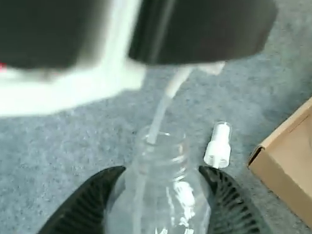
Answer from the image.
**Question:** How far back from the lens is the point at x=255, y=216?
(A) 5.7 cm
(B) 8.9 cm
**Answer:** B

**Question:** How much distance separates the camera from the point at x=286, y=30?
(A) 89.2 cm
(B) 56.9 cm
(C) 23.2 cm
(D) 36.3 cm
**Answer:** D

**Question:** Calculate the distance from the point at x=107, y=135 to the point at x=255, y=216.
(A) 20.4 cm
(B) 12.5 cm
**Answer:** A

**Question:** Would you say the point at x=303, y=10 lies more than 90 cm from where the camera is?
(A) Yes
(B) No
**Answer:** B

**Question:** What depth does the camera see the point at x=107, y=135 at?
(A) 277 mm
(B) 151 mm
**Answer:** A

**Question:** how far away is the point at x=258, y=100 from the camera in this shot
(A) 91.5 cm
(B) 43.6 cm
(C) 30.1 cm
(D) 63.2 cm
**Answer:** C

